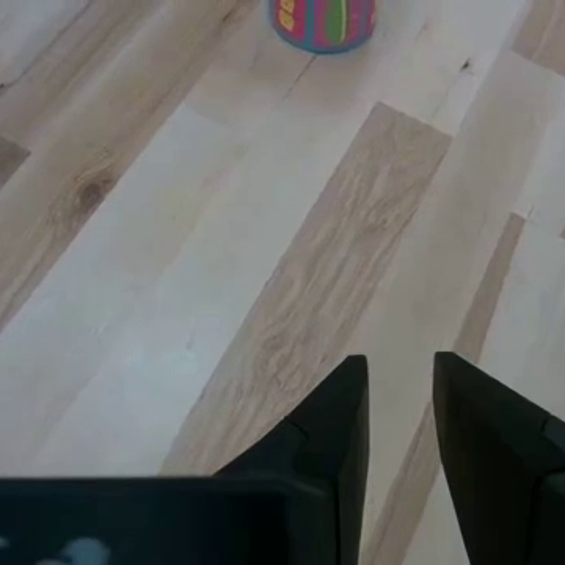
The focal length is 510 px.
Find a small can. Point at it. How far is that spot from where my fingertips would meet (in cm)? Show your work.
Where the fingertips would meet: at (400, 376), depth: about 11.0 cm
Small can: at (325, 25), depth: about 26.4 cm
Ahead = object depth - fingertip depth = 26.4 - 11.0 = 15.4 cm
Right of the fingertips: about -2.5 cm
Down from the fingertips: about -15.6 cm
Total distance = sqrt(ahead^2 + right^2 + down^2) = sqrt(15.4^2 + (-2.5)^2 + (-15.6)^2) = 22.1 cm
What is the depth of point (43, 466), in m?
0.200
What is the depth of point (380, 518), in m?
0.208
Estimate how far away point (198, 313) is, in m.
0.227
